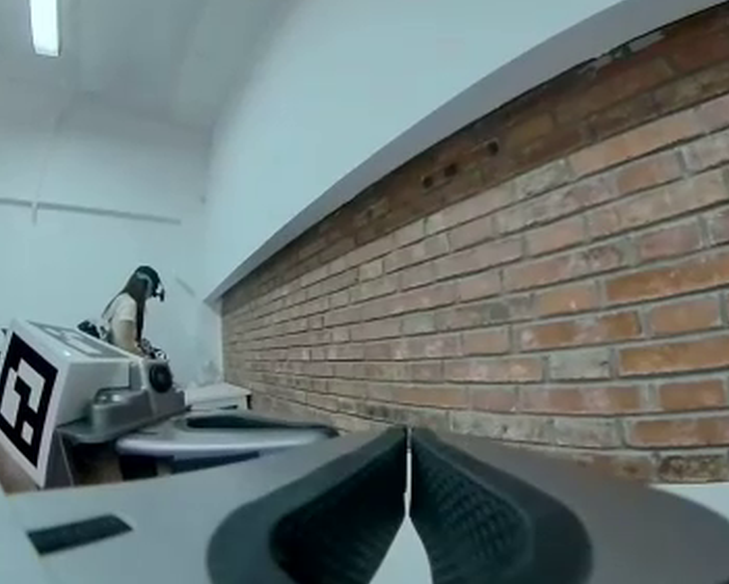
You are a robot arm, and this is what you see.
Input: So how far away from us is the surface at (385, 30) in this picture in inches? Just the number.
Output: 28.8
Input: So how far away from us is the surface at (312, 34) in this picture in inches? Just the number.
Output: 44.9
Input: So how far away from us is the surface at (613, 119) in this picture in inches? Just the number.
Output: 16.1
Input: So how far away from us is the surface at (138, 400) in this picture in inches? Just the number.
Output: 6.1
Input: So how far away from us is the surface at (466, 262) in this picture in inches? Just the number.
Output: 26.7
